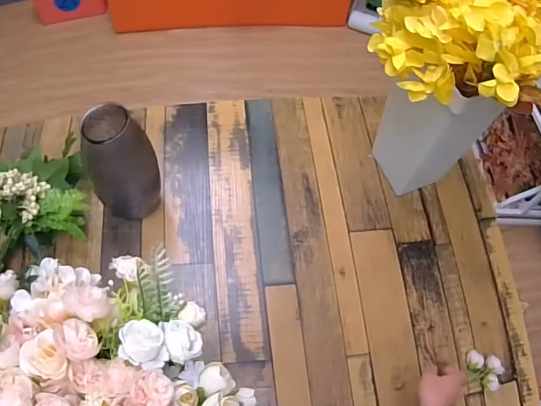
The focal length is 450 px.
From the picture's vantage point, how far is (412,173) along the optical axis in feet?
2.52

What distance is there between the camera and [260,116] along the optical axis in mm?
909

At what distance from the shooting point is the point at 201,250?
775 mm

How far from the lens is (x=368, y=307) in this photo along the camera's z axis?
0.74 m

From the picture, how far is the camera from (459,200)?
85.5 centimetres

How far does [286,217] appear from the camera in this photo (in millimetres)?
814

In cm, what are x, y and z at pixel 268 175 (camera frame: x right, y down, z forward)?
(-0.5, -5.2, 85.0)

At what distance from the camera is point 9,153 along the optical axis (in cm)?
83.6

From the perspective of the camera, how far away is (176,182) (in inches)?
32.71

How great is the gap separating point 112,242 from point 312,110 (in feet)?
1.59

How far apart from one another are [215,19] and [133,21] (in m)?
0.37

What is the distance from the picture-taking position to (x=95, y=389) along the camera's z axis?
312 mm

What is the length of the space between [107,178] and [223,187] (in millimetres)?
232

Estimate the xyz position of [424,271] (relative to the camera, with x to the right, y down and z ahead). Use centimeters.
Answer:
(28.3, 12.4, 77.8)

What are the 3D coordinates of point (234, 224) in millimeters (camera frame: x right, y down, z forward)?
(-64, 39, 801)
